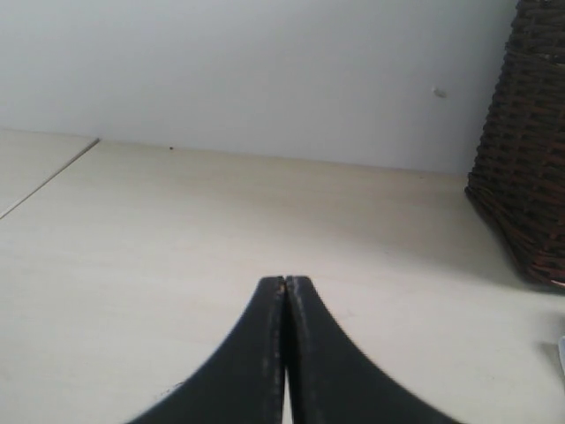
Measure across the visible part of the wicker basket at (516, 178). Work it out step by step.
Real size ≈ 28.5 cm
Edge pixels: (515, 18), (515, 262)
Apparent size = 262 − 18 = 244 px
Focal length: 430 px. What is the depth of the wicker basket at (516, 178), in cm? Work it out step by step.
Depth = focal length × real size / apparent size = 430 × 28.5 / 244 = 50.2 cm
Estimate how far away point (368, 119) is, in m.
0.66
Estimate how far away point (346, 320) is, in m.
0.40
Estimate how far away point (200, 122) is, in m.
0.70
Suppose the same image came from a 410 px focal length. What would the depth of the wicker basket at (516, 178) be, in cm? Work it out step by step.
Depth = focal length × real size / apparent size = 410 × 28.5 / 244 = 47.9 cm
